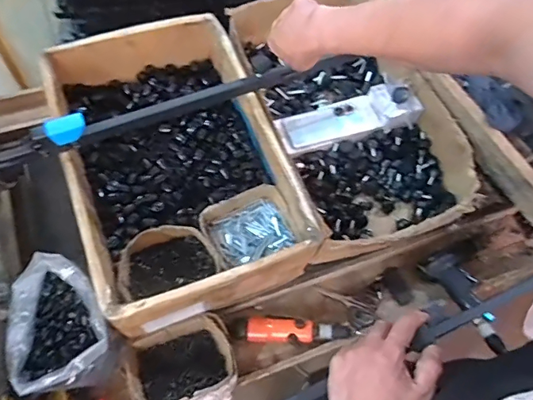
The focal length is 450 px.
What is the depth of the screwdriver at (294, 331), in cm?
81.9
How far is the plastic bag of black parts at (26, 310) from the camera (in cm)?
70.4
